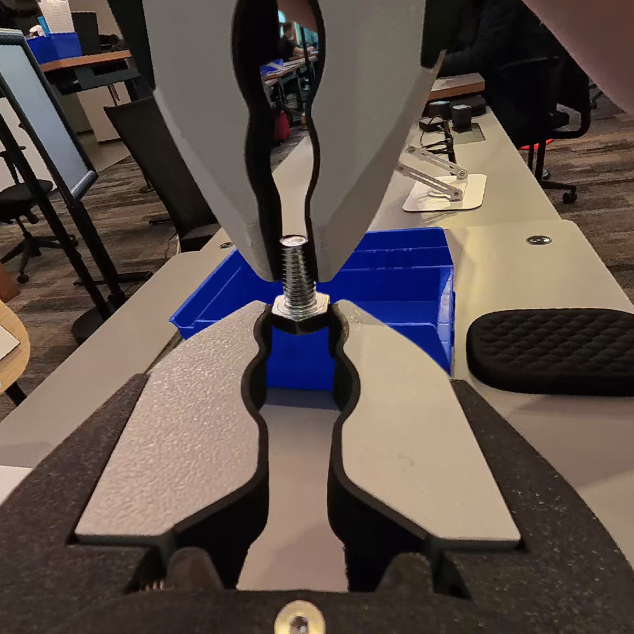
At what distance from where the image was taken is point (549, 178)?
282.3 centimetres

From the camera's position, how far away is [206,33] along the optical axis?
9.8cm

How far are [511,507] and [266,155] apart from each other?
98 mm

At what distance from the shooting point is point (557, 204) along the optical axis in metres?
2.483

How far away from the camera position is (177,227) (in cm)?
141.7

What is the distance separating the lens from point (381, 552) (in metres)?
0.070

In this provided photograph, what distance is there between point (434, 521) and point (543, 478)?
0.074 ft

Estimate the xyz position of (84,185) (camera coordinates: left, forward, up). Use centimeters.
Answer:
(52.5, 95.2, 29.4)

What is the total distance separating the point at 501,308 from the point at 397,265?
0.142 meters

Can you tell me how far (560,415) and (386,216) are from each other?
0.658 m

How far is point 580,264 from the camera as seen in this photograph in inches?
23.60

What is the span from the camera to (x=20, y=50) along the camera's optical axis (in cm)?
87.8

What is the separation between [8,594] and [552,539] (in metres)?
0.077

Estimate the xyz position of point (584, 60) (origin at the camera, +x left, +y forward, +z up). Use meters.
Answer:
(-0.137, 0.227, 0.131)

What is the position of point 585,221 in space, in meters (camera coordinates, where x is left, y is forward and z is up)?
(-1.382, 2.242, 0.486)

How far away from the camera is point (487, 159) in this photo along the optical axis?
119.1 cm

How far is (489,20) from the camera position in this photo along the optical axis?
1768 mm
